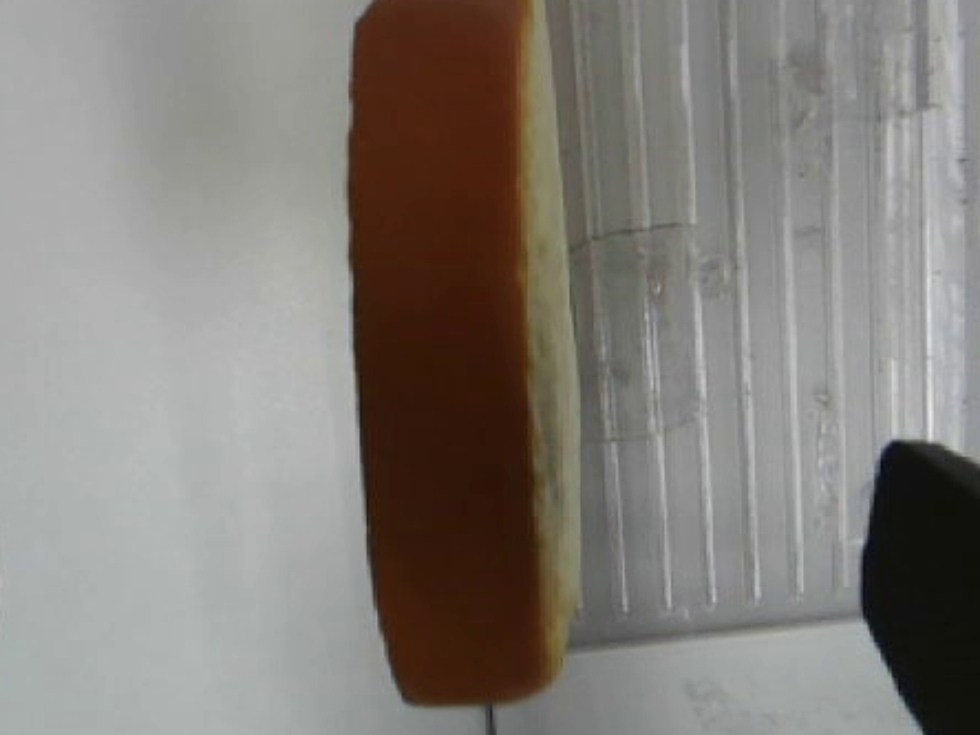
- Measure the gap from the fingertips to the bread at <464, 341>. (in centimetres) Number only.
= 2.1
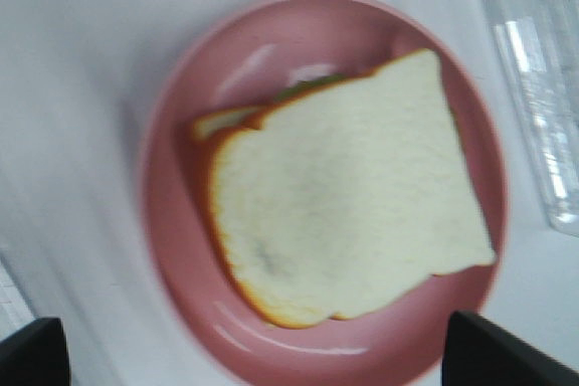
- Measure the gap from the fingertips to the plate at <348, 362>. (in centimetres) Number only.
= 18.2
